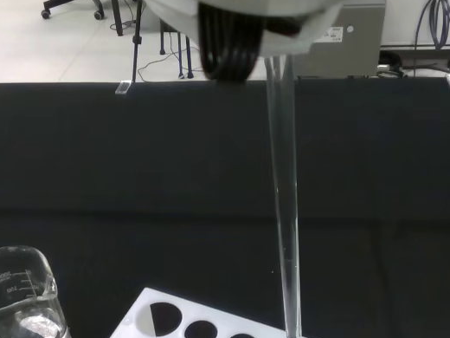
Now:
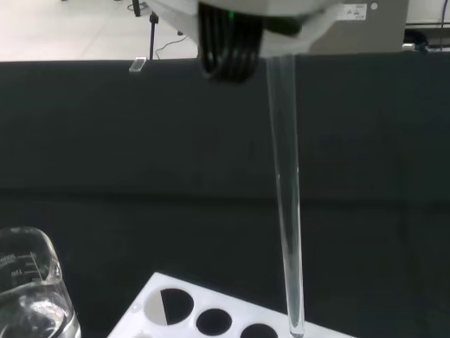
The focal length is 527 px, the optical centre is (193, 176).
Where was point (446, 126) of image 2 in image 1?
[415, 147]
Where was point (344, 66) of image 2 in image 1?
[321, 90]
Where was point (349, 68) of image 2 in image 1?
[325, 92]
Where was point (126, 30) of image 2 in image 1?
[109, 49]
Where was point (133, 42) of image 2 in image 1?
[116, 61]
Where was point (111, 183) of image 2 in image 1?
[99, 202]
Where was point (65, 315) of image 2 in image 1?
[58, 329]
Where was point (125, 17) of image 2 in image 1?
[108, 36]
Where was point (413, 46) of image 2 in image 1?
[387, 67]
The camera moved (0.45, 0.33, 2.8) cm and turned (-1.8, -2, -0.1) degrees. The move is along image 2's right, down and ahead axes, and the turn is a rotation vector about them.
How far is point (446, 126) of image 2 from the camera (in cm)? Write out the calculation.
In image 1: (415, 147)
Lens distortion: small
Without the rotation = (415, 147) rotated by (1.8, 2, 0.1) degrees = (438, 130)
Disparity in x = 438 − 446 = -8 px, too small to triangulate
Depth by eye ≈ 61.1 cm
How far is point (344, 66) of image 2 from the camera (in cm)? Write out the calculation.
In image 1: (321, 90)
Lens distortion: small
Without the rotation = (321, 90) rotated by (1.8, 2, 0.1) degrees = (342, 72)
Disparity in y = 72 − 66 = 6 px, too small to triangulate
Depth by eye ≈ 75.4 cm
